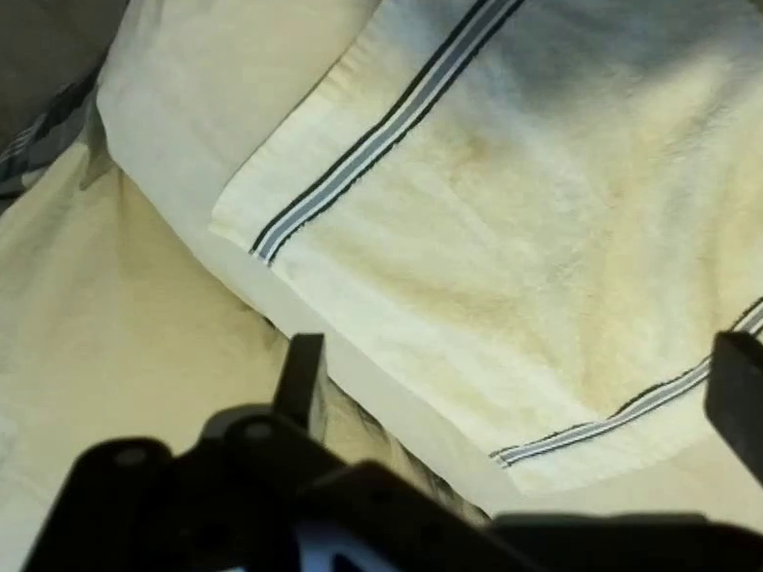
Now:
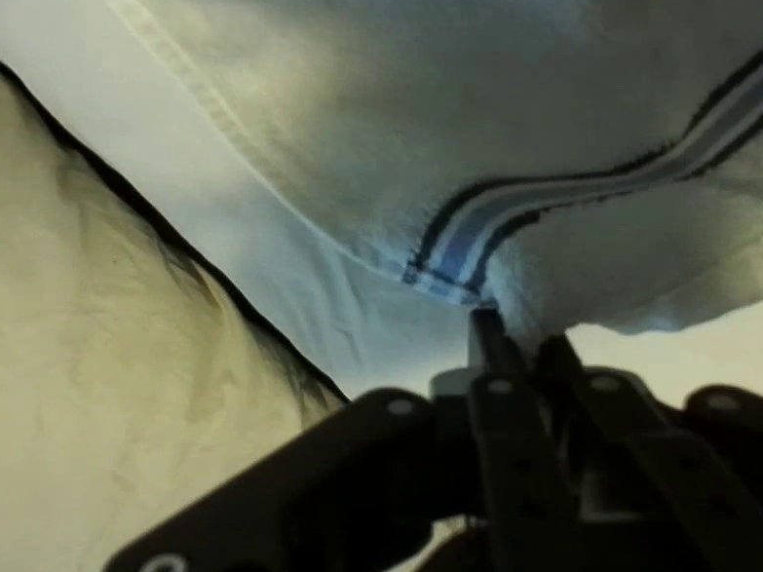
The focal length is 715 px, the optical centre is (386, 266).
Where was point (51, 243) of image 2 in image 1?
hidden
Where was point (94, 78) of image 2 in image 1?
[337, 357]
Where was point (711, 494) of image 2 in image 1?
on the gripper
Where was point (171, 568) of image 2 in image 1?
on the gripper
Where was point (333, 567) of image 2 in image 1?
on the gripper
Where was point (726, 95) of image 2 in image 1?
[633, 406]
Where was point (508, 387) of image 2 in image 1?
on the gripper
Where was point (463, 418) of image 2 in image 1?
on the gripper
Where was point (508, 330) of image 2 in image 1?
on the gripper
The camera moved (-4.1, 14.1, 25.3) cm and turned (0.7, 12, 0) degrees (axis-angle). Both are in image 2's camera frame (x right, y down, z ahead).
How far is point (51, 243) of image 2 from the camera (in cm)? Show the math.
Match in image 1: hidden, so can't triangulate
Estimated depth ≈ 30.5 cm
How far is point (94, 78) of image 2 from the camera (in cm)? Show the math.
Match in image 1: (337, 357)
Lens distortion: small
Without the rotation = (337, 357) rotated by (-0.7, -12, 0) degrees = (182, 370)
Shift in y = 370 - 78 = 292 px
Pixels from centre = 370 - 266 = 104 px
Depth = (focal length × move down - pixels from centre × move ahead) / shift = (715 × 14.1 - 104 × 25.3) / 292 = (10081.5 - 2631.2) / 292 = 7450.3 / 292 = 25.5 cm
